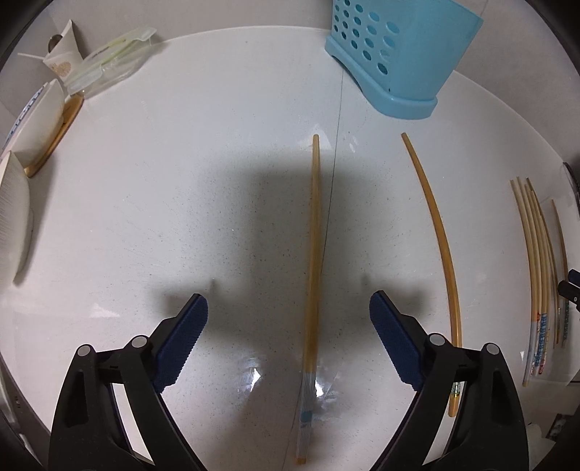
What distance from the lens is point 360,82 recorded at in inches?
6.71

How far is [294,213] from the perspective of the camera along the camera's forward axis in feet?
0.465

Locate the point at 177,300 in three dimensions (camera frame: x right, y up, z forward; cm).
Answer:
(-7.1, -4.0, 12.6)

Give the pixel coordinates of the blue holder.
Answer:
(402, 54)

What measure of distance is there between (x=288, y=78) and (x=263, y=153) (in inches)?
4.09

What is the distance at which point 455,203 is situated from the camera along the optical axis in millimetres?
144

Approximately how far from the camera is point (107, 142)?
169 mm

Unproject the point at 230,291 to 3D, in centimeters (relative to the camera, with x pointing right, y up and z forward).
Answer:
(-3.5, -3.2, 12.8)

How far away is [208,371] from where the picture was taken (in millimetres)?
114

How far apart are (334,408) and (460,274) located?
5.08 inches

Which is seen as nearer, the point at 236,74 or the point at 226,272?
the point at 226,272

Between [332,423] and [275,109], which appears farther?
[275,109]

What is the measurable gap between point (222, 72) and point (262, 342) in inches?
10.28

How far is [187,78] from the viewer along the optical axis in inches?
7.50

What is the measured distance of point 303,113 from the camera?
6.57 inches

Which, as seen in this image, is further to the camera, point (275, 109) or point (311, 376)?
point (275, 109)

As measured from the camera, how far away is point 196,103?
0.574 feet

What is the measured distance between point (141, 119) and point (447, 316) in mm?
327
